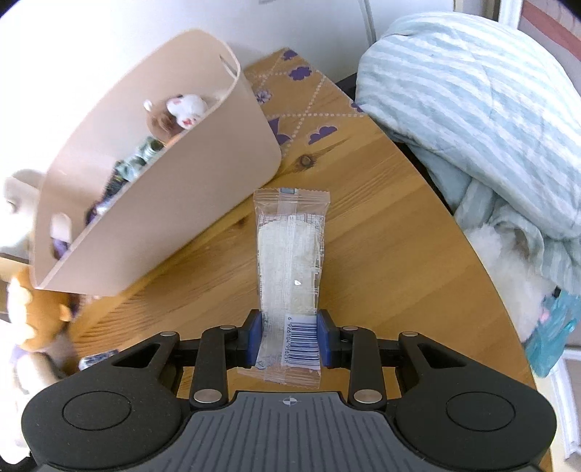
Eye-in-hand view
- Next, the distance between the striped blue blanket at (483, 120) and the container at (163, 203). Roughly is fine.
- Roughly 29cm in a straight line.
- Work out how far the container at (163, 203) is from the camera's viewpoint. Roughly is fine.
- I'd say 18cm.
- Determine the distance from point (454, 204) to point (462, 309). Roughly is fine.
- It's about 13cm.
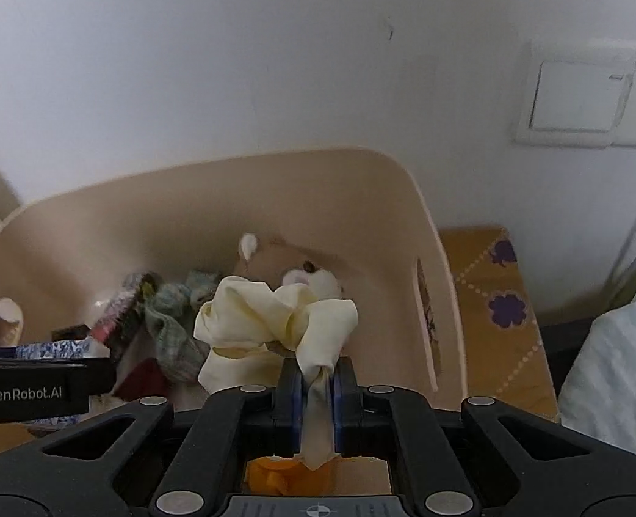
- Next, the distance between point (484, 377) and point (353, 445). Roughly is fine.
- Roughly 20cm in a straight line.
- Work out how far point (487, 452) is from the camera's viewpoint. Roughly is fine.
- I'd say 7cm.
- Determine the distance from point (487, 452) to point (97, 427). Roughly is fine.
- It's about 7cm.
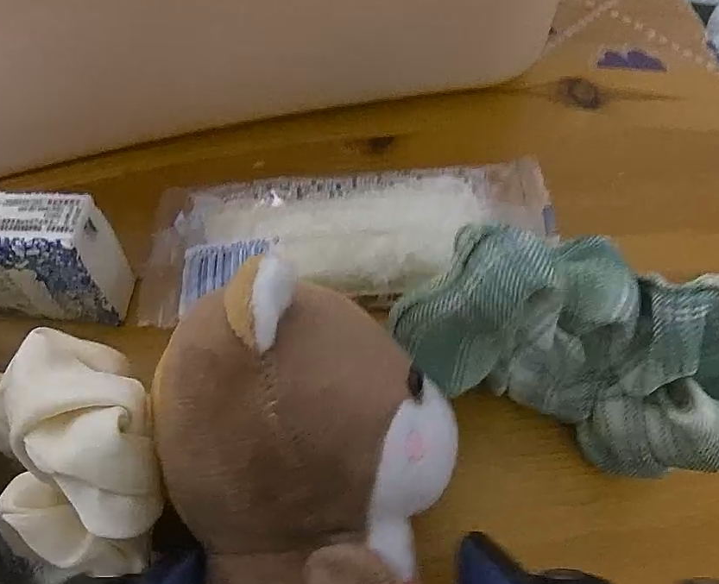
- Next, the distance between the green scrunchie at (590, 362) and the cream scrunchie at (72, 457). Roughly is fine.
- Roughly 13cm in a straight line.
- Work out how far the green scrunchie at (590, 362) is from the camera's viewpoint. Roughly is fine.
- I'd say 15cm.
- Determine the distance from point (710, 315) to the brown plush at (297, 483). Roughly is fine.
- It's about 10cm.
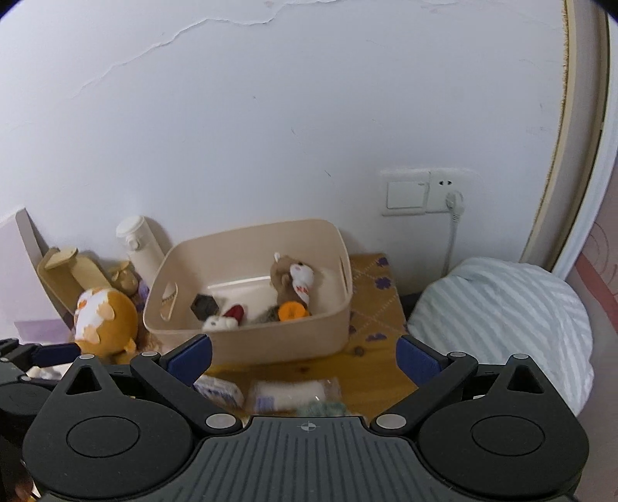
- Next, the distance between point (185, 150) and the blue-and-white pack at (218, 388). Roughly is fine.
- Roughly 35cm in a straight line.
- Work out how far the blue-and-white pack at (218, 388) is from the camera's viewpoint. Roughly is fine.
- I'd say 31cm.
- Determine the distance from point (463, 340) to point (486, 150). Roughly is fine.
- It's about 31cm.
